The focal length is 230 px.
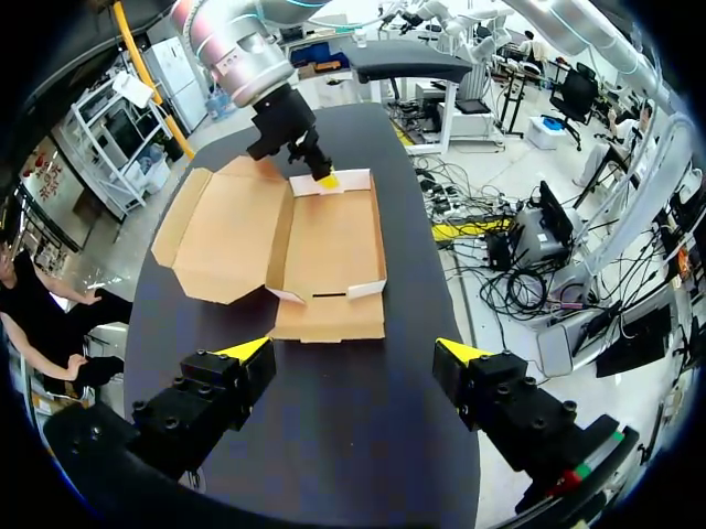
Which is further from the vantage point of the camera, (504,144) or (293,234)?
(504,144)

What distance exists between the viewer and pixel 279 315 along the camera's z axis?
304 mm

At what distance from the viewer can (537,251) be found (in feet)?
2.62

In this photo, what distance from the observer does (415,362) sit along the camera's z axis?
26.7cm

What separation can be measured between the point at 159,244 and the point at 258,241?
5.80 inches

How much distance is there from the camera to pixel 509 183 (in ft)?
4.54

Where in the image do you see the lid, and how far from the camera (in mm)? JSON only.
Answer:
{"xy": [225, 225], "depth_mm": 285}

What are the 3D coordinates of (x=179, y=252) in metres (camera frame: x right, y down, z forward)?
(-0.233, -0.007, 0.245)

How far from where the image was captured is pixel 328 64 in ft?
9.74

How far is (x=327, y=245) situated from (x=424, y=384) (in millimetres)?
240

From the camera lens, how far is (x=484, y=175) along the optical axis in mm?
1435

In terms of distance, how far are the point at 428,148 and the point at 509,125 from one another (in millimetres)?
1124

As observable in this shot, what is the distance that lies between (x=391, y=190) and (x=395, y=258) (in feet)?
0.47

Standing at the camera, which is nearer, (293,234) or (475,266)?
(293,234)

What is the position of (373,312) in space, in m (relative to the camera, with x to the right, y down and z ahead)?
(0.024, 0.070, 0.294)

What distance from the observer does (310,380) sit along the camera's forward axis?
270 millimetres

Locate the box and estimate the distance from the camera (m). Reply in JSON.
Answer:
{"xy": [331, 237], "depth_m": 0.356}

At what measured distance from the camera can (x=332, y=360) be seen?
28.0cm

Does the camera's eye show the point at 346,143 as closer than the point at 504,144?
Yes
